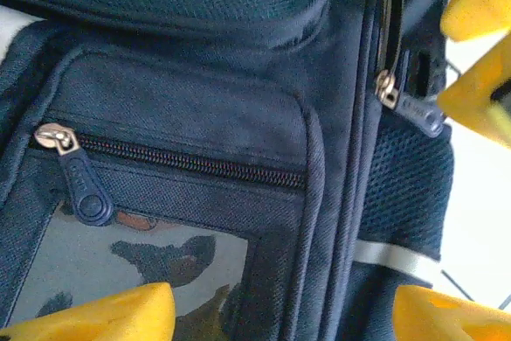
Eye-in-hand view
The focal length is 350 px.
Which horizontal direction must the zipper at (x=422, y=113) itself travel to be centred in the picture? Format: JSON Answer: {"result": "left"}
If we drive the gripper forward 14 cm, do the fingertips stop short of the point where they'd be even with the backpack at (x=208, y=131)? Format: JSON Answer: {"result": false}
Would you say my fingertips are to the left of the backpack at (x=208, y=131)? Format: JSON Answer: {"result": false}
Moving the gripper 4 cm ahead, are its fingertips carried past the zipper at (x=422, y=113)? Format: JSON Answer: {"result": false}
